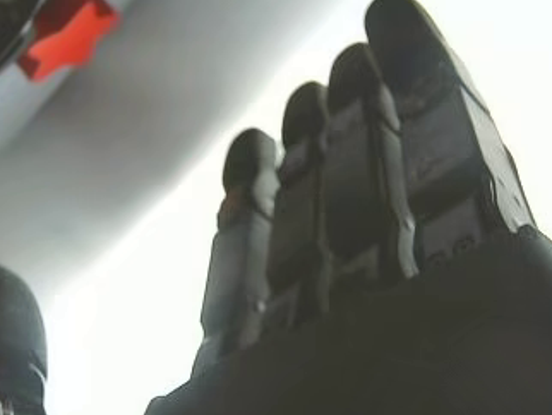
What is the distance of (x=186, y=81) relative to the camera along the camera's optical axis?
0.378m

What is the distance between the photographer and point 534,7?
33.1 cm

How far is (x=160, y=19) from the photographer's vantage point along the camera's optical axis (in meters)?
0.366

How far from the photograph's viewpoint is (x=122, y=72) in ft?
1.257

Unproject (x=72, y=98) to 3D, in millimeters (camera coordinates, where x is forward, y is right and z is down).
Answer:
(395, -142, -76)

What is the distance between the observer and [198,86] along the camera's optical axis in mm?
378

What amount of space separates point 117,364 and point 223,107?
231 mm

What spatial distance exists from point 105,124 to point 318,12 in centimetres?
16.4

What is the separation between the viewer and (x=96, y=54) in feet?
1.251

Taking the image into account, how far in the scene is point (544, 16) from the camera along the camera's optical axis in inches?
13.06

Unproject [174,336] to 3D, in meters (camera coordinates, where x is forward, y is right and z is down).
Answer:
(0.442, -0.081, 0.103)

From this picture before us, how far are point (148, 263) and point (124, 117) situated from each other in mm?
111

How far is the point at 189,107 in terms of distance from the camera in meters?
0.384

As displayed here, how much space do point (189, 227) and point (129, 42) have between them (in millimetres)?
133

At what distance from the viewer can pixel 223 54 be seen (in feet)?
1.202

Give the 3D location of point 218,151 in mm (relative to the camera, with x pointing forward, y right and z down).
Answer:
(393, -40, -39)

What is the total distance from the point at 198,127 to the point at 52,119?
0.107m

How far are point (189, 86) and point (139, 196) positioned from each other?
9.0 cm
